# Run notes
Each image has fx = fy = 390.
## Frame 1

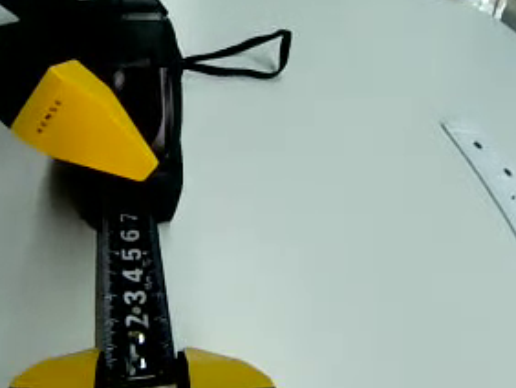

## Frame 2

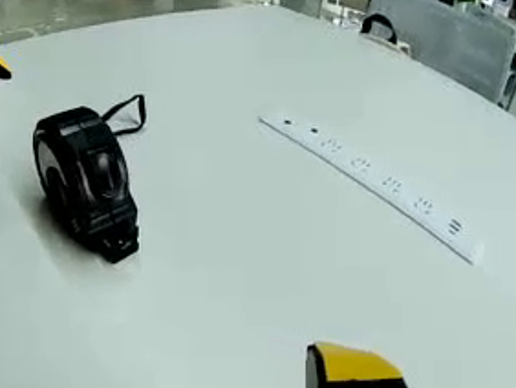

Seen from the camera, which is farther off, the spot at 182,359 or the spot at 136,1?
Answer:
The spot at 136,1
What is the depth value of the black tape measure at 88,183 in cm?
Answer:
Roughly 23 centimetres
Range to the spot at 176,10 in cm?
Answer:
Roughly 348 centimetres
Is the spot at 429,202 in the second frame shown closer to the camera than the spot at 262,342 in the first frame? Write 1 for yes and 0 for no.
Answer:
0
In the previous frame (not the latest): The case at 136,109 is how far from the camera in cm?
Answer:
Roughly 13 centimetres
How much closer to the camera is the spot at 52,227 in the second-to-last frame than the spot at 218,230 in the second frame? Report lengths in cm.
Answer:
15 centimetres
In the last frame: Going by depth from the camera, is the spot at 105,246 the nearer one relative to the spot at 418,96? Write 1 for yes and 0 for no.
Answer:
1
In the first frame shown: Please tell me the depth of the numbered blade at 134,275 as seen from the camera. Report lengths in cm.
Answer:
Roughly 13 centimetres
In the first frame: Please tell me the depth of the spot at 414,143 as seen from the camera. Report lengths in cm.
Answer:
Roughly 26 centimetres
